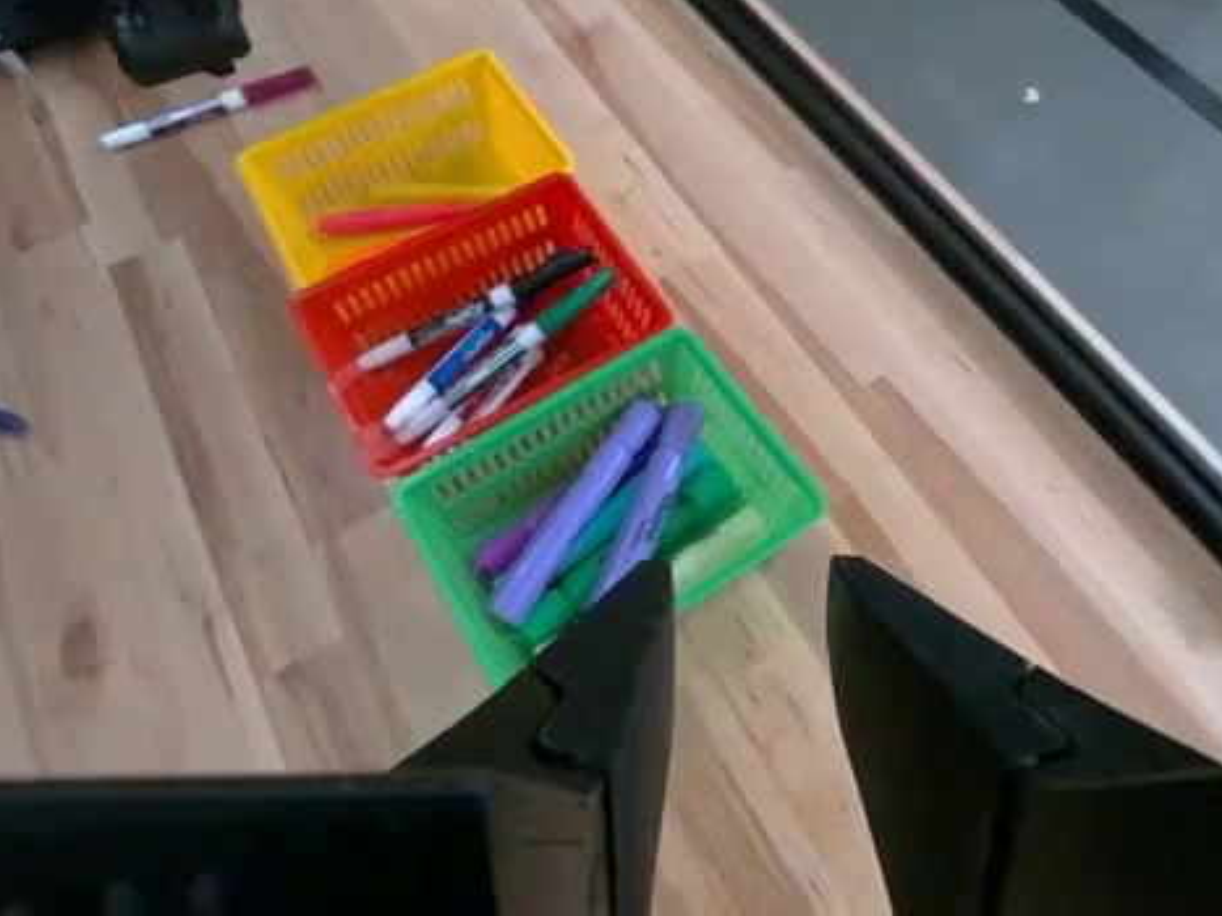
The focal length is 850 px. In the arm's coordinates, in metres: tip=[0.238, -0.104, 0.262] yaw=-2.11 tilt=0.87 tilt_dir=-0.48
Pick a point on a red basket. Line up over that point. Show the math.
Red basket: at (443, 265)
Where the gripper would land: (748, 814)
Error right in the picture ~ -0.147 m
Error up in the picture ~ 0.253 m
Picture right, in the arm's axes = (cos(yaw), sin(yaw)) = (cos(-2.11), sin(-2.11)) = (-0.513, -0.858)
Picture up, in the arm's axes = (-sin(yaw), cos(yaw)) = (0.858, -0.513)
Move = error right * picture right + error up * picture up = -0.147 * (-0.513, -0.858) + 0.253 * (0.858, -0.513) = (0.292, -0.004) m
New position = tip + move = (0.238, -0.104) + (0.292, -0.004) = (0.530, -0.108) m
Length of the move = sqrt(0.292**2 + (-0.004)**2) = 0.292 m
Lined up before moving (within 0.02 m)? 0.292 >= 0.02, so no
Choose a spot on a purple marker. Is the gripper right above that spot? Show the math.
Purple marker: at (519, 590)
Where the gripper would land: (748, 814)
Error right in the picture ~ -0.094 m
Error up in the picture ~ 0.083 m
Picture right, in the arm's axes = (cos(yaw), sin(yaw)) = (cos(-2.11), sin(-2.11)) = (-0.513, -0.858)
Picture up, in the arm's axes = (-sin(yaw), cos(yaw)) = (0.858, -0.513)
Move = error right * picture right + error up * picture up = -0.094 * (-0.513, -0.858) + 0.083 * (0.858, -0.513) = (0.119, 0.038) m
New position = tip + move = (0.238, -0.104) + (0.119, 0.038) = (0.357, -0.066) m
Length of the move = sqrt(0.119**2 + 0.038**2) = 0.125 m
Lined up (within 0.02 m)? 0.125 >= 0.02, so no
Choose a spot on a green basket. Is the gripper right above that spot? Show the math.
Green basket: at (472, 493)
Where the gripper would land: (748, 814)
Error right in the picture ~ -0.121 m
Error up in the picture ~ 0.129 m
Picture right, in the arm's axes = (cos(yaw), sin(yaw)) = (cos(-2.11), sin(-2.11)) = (-0.513, -0.858)
Picture up, in the arm's axes = (-sin(yaw), cos(yaw)) = (0.858, -0.513)
Move = error right * picture right + error up * picture up = -0.121 * (-0.513, -0.858) + 0.129 * (0.858, -0.513) = (0.173, 0.038) m
New position = tip + move = (0.238, -0.104) + (0.173, 0.038) = (0.411, -0.066) m
Length of the move = sqrt(0.173**2 + 0.038**2) = 0.177 m
Lined up (within 0.02 m)? 0.177 >= 0.02, so no
